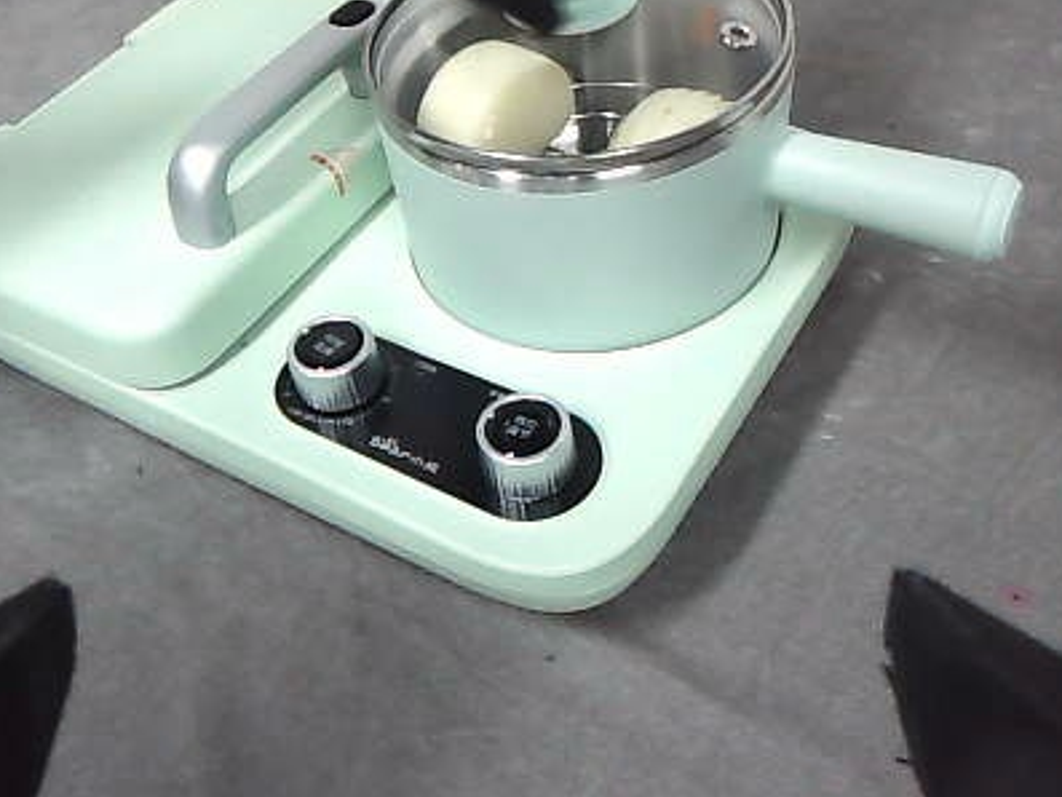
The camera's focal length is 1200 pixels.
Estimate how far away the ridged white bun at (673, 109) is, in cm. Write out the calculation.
True size: about 3.8 cm
Endpoints: (616, 129), (718, 95)
Size in pixels = sqrt((718 - 616)^2 + (129 - 95)^2) = 108 px
Depth = focal length * true size / size in pixels = 1200 * 3.8 / 108 = 42.2 cm
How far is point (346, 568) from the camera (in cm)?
46.2
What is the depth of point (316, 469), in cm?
42.9
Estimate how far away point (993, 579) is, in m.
0.423
